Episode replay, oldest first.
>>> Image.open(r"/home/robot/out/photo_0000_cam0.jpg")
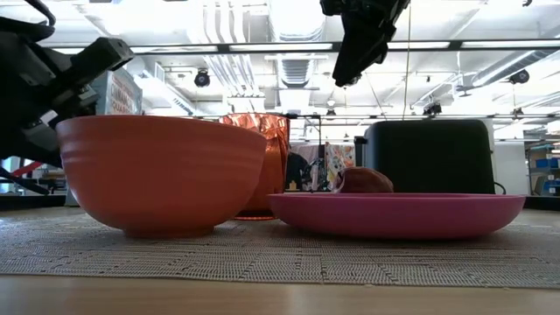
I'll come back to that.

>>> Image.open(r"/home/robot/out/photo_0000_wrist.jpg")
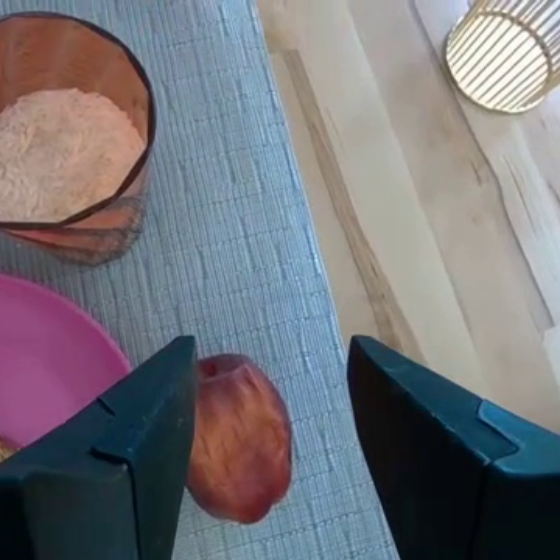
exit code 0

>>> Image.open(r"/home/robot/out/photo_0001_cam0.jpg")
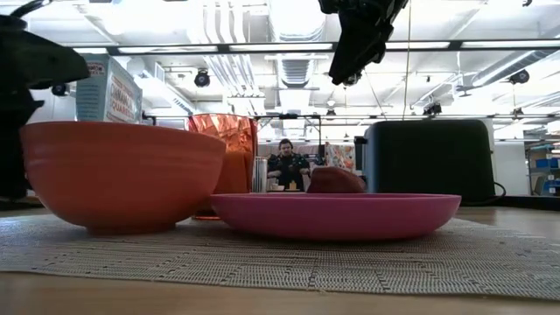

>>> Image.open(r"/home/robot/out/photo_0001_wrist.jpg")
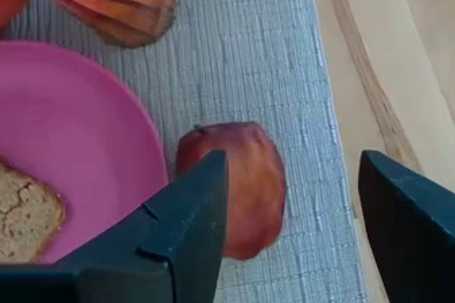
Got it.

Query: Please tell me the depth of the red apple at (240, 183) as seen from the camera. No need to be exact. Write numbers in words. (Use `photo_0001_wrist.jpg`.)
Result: Nine inches
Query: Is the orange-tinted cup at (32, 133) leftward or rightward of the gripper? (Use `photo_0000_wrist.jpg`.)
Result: Left
